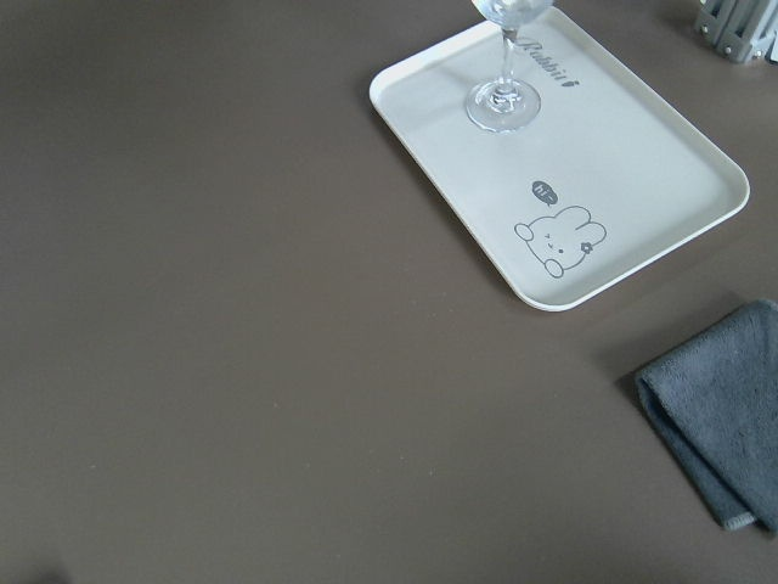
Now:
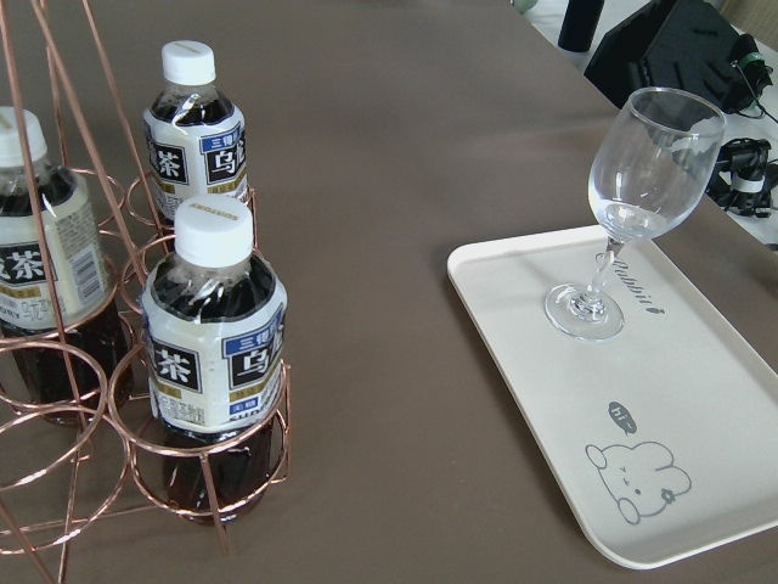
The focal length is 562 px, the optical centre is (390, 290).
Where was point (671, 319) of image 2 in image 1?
[585, 88]
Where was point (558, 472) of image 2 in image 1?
[491, 253]
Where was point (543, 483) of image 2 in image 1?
[482, 265]
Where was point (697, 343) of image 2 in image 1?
[610, 105]
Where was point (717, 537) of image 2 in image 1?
[628, 269]
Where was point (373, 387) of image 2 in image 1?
[328, 227]
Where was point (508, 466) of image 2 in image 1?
[451, 260]
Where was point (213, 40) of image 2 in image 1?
out of view
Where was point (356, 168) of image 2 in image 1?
[265, 19]
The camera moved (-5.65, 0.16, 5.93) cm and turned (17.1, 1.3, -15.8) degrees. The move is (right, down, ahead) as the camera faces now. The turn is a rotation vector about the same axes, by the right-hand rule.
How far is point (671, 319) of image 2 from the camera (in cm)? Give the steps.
Match in image 1: (585, 88)
Lens distortion: small
Corrected for the turn = (585, 88) rotated by (-17.1, -1.3, 15.8) degrees = (585, 317)
Disparity in x = 585 - 671 = -86 px
Pixels from centre = 585 - 390 = 195 px
Depth = (focal length × move right - pixels from centre × move ahead) / disparity = (562 × (-5.65) - 195 × 5.93) / (-86) = (-3175.3 - 1156.35) / (-86) = -4331.65 / (-86) = 50.4 cm
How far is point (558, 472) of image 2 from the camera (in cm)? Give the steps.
Match in image 1: (491, 253)
Lens distortion: small
Corrected for the turn = (491, 253) rotated by (-17.1, -1.3, 15.8) degrees = (464, 449)
Disparity in x = 464 - 558 = -94 px
Pixels from centre = 464 - 390 = 74 px
Depth = (focal length × move right - pixels from centre × move ahead) / disparity = (562 × (-5.65) - 74 × 5.93) / (-94) = (-3175.3 - 438.82) / (-94) = -3614.12 / (-94) = 38.4 cm
